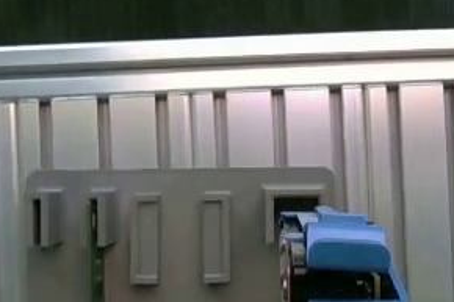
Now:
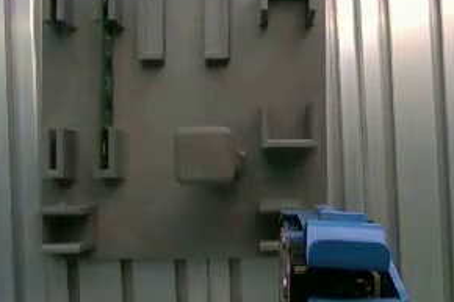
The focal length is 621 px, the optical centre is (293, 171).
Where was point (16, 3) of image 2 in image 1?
out of view
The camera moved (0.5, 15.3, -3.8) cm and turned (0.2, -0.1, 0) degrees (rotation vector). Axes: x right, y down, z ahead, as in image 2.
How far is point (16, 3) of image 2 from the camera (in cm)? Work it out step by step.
Match in image 1: out of view, so can't triangulate
Estimated depth: about 45.2 cm
